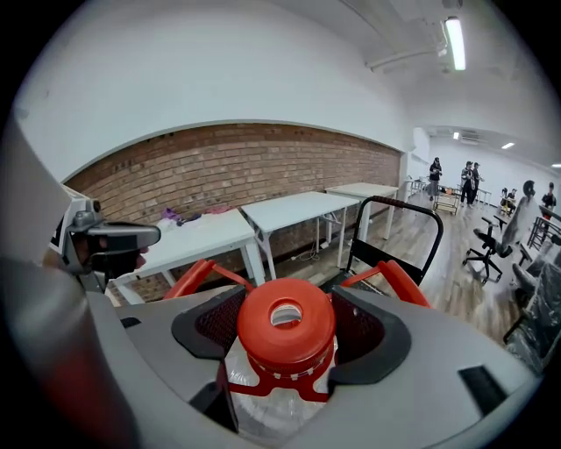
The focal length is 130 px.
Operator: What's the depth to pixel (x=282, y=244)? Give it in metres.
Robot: 1.5 m
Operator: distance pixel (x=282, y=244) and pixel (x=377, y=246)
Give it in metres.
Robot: 1.3 m
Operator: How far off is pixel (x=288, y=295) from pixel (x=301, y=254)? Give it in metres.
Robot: 1.6 m
